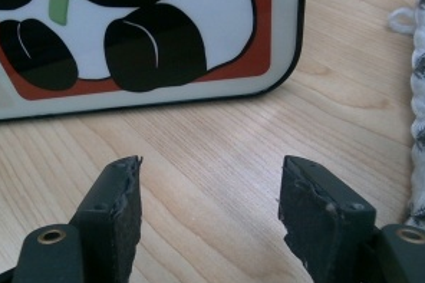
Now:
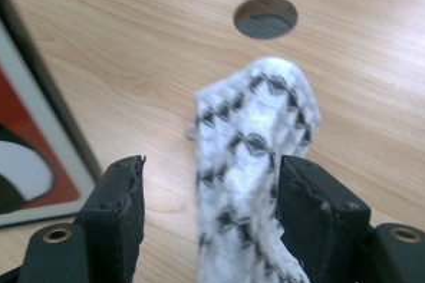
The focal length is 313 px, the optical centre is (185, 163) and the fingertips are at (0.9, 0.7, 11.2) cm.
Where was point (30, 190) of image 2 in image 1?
[219, 54]
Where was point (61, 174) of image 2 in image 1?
[264, 32]
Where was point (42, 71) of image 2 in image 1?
out of view
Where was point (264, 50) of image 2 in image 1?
out of view
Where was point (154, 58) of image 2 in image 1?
out of view
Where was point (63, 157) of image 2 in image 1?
[278, 6]
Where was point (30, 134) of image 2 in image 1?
out of view
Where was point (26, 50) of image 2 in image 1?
out of view
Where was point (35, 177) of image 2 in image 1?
[233, 34]
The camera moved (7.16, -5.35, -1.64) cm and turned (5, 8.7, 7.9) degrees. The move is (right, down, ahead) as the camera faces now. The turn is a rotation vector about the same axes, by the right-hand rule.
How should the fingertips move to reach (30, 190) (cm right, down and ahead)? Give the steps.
Match in image 1: (219, 54)
Lens distortion: small
With the camera's turn undone = (219, 54) rotated by (-5, -8.7, -7.9) degrees = (158, 84)
Parallax in x = 158 - 30 = 128 px
Pixels from centre = 158 - 185 = -27 px
Depth = (focal length × move right - pixels from centre × move ahead) / parallax = (313 × 7.16 - (-27) × (-1.64)) / 128 = (2241.08 - 44.28) / 128 = 2196.8 / 128 = 17.2 cm
Right of the camera = (x - centre x) × depth / focal length = (30 - 185) × 17.2 / 313 = -8.5 cm
Down from the camera = (y - centre y) × depth / focal length = (190 - 163) × 17.2 / 313 = 1.5 cm
From the fingertips = (right, down, depth) - fingertips = (-8.5, 1.5, 17.2) - (0.9, 0.7, 11.2) = (-9.4, 0.8, 6.0) cm
Would the fingertips close on that exact spot? no
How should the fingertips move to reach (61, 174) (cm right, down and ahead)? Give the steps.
Match in image 1: (264, 32)
Lens distortion: small
With the camera's turn undone = (264, 32) rotated by (-5, -8.7, -7.9) degrees = (198, 60)
Parallax in x = 198 - 61 = 137 px
Pixels from centre = 198 - 185 = 13 px
Depth = (focal length × move right - pixels from centre × move ahead) / parallax = (313 × 7.16 - 13 × (-1.64)) / 137 = (2241.08 - (-21.32)) / 137 = 2262.4 / 137 = 16.5 cm
Right of the camera = (x - centre x) × depth / focal length = (61 - 185) × 16.5 / 313 = -6.5 cm
Down from the camera = (y - centre y) × depth / focal length = (174 - 163) × 16.5 / 313 = 0.6 cm
From the fingertips = (right, down, depth) - fingertips = (-6.5, 0.6, 16.5) - (0.9, 0.7, 11.2) = (-7.4, -0.1, 5.3) cm
Would the fingertips close on that exact spot? no
